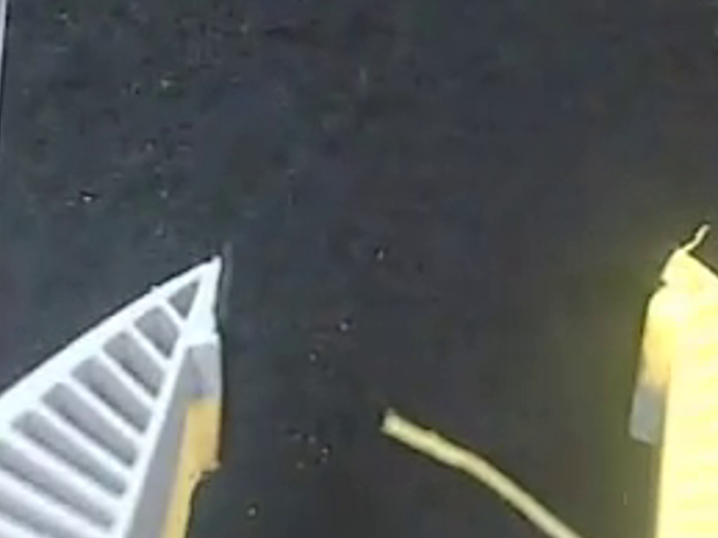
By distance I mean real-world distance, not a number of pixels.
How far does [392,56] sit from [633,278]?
0.055 m

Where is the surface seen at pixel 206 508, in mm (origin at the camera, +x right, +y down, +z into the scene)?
(-21, 33, 182)

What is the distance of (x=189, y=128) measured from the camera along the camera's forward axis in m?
0.197

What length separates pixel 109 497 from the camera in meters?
0.102

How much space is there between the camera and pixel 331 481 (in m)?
0.189

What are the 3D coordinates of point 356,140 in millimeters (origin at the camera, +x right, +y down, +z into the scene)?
(0, -21, 206)

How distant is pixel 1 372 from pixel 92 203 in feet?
0.092

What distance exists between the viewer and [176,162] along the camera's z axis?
19.5 centimetres

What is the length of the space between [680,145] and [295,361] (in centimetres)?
8.3

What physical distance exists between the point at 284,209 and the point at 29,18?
1.95 inches

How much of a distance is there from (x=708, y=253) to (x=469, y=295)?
1.83 inches

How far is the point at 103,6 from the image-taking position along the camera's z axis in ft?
0.650

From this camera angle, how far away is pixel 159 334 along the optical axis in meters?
0.123

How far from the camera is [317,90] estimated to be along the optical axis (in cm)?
20.6

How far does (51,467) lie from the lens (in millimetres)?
103

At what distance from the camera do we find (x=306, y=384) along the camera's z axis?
0.191m

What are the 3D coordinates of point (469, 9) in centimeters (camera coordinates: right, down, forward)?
(2.0, -4.6, 22.0)
